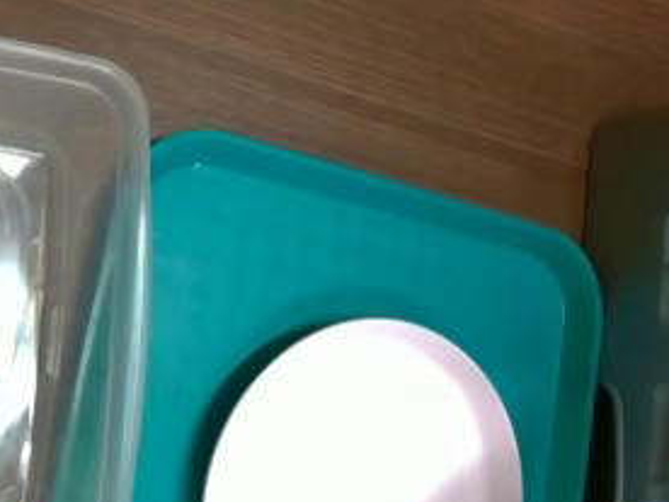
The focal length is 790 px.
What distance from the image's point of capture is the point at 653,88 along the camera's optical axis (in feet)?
1.837

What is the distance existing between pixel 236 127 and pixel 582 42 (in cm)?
25.4

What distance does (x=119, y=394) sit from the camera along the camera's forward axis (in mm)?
251

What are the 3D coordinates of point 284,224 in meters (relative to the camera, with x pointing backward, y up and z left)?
(-0.403, 0.014, 0.026)

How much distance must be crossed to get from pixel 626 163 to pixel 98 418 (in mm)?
367

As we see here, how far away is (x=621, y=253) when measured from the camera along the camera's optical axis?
0.492m

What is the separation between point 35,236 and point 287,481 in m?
0.171

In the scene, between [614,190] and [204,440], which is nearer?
[204,440]

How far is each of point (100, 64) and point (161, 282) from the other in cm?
13.5

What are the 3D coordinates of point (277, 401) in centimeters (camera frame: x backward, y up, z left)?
(-38.9, -7.4, 2.9)

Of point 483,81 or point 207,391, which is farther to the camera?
point 483,81

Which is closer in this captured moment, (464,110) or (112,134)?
(112,134)

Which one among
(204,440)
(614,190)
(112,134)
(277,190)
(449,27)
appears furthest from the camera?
(614,190)

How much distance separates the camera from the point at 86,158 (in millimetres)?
345

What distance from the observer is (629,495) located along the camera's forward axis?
458 millimetres

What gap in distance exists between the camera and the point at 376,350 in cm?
41.3

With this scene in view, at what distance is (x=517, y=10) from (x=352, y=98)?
0.448 feet

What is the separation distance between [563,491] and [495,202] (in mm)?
172

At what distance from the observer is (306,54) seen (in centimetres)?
42.1

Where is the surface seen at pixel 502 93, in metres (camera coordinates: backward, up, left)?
(-0.490, 0.094, -0.098)

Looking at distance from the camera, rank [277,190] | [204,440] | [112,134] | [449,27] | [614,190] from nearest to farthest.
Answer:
[112,134]
[204,440]
[277,190]
[449,27]
[614,190]

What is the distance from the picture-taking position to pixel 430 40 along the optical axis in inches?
18.30

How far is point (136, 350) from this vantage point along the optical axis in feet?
0.829
